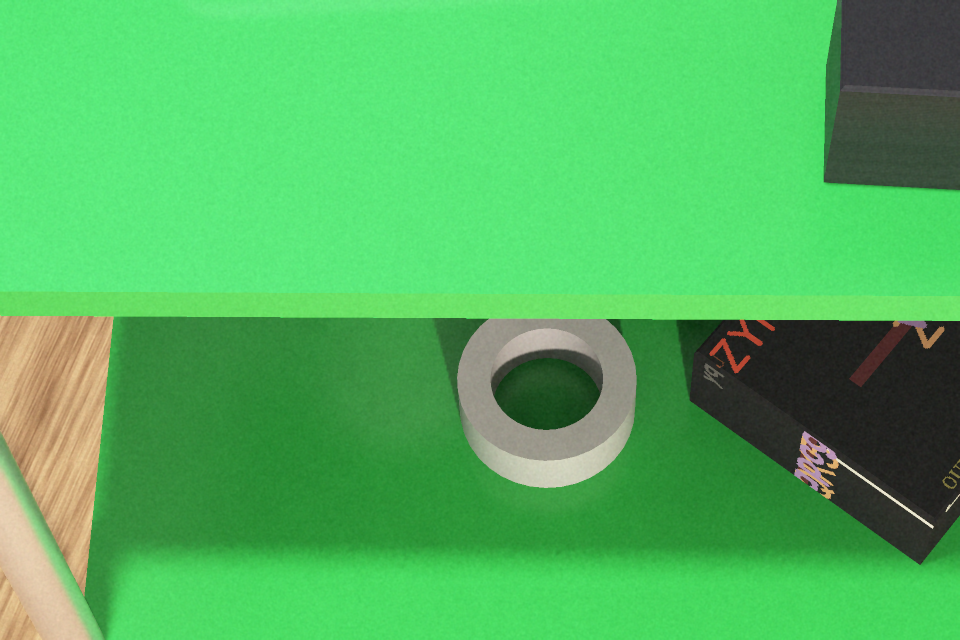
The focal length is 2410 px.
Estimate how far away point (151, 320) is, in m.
0.719
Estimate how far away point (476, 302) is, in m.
0.482
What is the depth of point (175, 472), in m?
0.696
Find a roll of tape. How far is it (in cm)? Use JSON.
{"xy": [553, 447], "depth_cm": 67.5}
